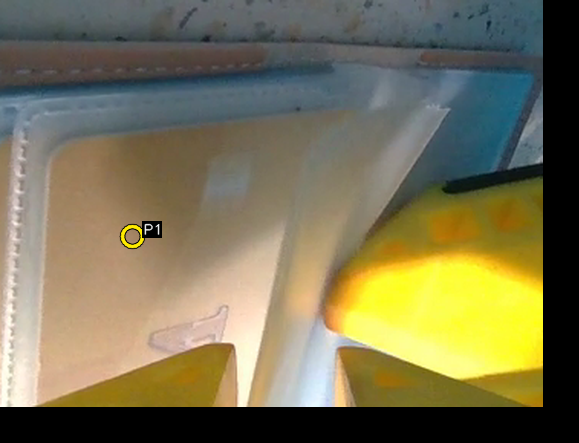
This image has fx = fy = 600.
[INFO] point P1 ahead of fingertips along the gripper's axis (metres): 0.009
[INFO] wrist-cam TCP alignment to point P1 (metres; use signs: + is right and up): (-0.024, +0.020)
